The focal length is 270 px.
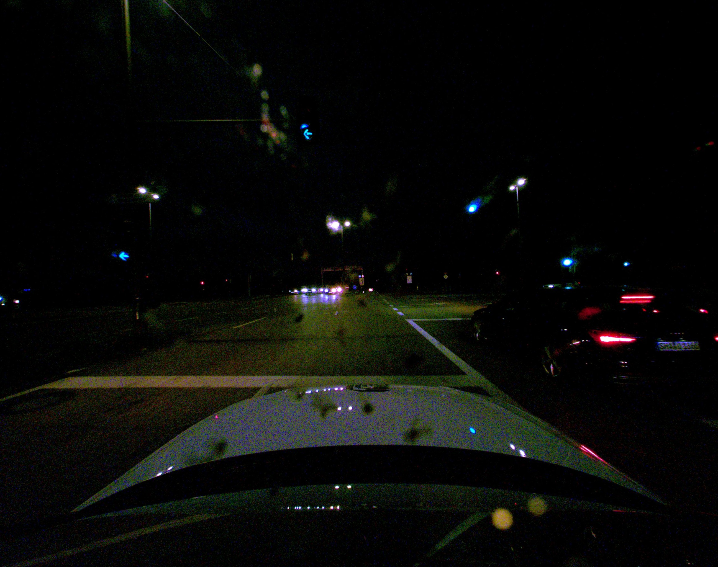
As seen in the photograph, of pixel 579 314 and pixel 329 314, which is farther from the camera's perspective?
pixel 329 314

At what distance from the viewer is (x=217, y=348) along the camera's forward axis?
22.7 feet

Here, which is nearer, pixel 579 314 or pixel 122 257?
pixel 579 314

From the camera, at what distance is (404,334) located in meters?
8.26

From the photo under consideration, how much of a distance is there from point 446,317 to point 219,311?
48.5 ft

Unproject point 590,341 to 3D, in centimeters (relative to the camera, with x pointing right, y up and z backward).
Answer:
(299, -77, -355)

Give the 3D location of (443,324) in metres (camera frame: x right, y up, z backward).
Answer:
(3.03, -1.59, -10.20)

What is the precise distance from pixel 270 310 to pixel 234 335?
9778 mm

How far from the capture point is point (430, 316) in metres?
12.8

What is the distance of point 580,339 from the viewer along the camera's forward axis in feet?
11.9

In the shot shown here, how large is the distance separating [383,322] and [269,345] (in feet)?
16.5

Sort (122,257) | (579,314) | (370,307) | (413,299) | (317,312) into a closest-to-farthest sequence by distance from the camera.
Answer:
(579,314) → (122,257) → (317,312) → (370,307) → (413,299)

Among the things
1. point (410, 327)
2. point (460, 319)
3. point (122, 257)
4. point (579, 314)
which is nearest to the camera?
point (579, 314)

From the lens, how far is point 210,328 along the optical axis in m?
10.4

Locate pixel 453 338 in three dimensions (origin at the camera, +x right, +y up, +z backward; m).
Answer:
(2.51, -1.56, -7.57)

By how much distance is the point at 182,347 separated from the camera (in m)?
7.03

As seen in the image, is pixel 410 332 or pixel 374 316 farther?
pixel 374 316

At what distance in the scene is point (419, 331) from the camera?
8.72m

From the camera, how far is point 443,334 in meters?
8.13

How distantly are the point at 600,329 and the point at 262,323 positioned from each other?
11.1 m

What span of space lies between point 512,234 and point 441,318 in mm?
51600

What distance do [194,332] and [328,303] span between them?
15.5 metres

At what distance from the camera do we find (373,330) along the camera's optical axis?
8.99 m
